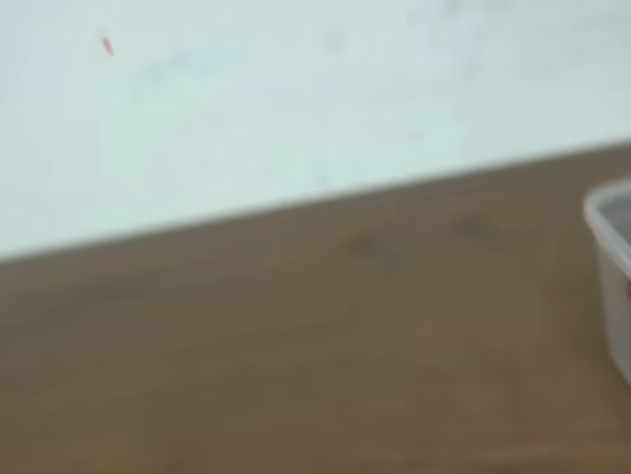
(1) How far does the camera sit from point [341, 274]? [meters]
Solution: 0.522 m
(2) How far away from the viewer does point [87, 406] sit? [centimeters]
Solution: 46.2 cm
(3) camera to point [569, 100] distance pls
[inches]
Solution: 22.8 in
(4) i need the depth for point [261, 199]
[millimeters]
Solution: 644 mm
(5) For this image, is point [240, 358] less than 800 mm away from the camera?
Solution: Yes
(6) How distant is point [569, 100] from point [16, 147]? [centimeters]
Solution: 47.2 cm
